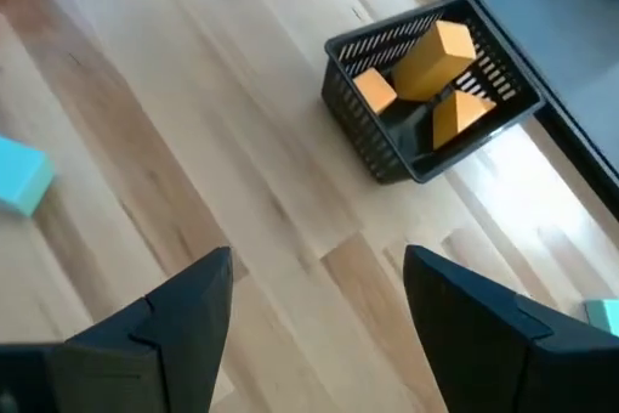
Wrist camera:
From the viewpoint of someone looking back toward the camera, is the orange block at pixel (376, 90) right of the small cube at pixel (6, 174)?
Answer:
No.
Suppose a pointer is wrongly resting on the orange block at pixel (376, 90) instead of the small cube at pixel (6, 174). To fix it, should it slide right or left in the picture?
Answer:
Left.
